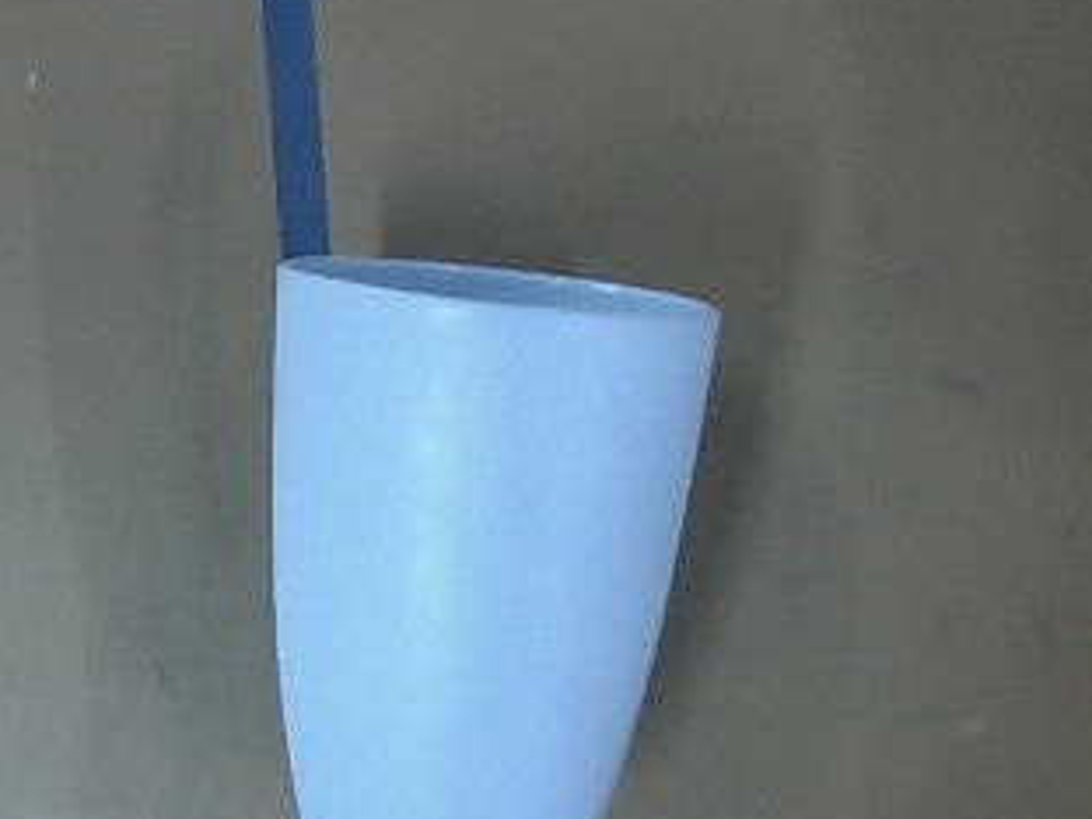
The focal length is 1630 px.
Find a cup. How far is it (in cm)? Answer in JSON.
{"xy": [488, 428], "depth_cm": 26.2}
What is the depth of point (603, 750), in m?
0.286
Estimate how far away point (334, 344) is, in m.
0.266
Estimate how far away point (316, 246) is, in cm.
32.9
